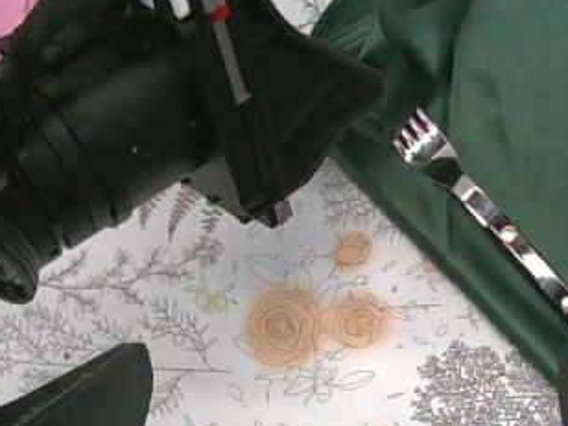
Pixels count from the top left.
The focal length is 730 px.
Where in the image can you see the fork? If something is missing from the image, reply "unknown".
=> [478, 214]
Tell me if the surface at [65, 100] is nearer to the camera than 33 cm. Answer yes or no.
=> yes
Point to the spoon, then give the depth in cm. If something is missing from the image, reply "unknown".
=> unknown
